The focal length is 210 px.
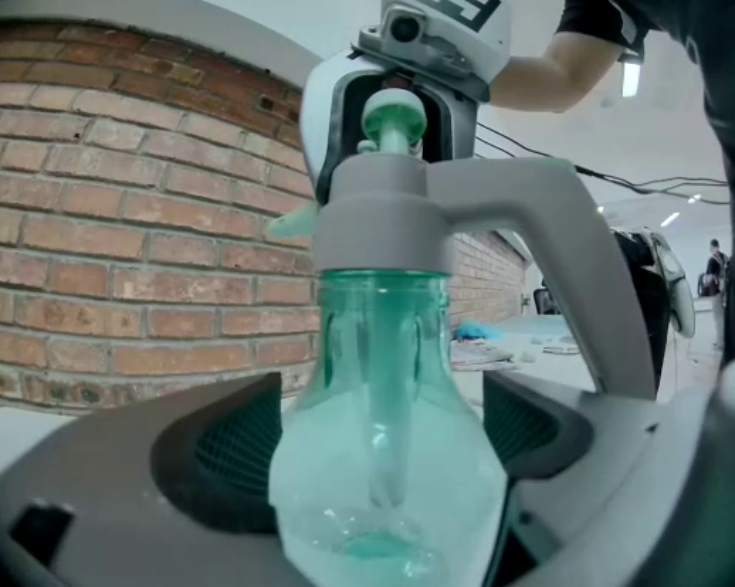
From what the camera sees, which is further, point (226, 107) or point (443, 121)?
point (226, 107)

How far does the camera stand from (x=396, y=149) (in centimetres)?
8.8

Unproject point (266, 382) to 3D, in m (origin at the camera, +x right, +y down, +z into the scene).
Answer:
(-0.039, 0.034, 0.076)

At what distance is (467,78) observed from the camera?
0.326 feet

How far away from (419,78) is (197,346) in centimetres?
44.8

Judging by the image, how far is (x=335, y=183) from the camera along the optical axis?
0.09m

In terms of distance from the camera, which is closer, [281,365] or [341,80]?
[341,80]

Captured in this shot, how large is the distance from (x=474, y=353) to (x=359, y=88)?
2.205 ft

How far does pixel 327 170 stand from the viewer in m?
0.10

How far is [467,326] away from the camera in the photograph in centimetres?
90.6

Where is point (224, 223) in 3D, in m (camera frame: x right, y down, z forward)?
(-0.259, -0.121, 0.338)

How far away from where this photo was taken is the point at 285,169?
407mm

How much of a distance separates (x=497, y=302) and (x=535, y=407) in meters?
1.65

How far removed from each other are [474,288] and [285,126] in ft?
3.67

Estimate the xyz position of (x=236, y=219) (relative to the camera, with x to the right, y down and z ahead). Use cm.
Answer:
(-24.4, -13.2, 35.0)

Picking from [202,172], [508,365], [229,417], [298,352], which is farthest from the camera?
[508,365]

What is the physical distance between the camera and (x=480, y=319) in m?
1.16

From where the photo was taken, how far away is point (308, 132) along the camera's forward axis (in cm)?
9.3

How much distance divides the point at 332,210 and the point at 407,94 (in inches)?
3.06

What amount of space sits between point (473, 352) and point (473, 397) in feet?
0.83

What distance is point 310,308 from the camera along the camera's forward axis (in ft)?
1.50

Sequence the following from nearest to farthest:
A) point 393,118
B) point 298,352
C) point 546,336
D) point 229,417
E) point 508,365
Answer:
point 229,417, point 393,118, point 298,352, point 508,365, point 546,336

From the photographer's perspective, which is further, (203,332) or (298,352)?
(298,352)
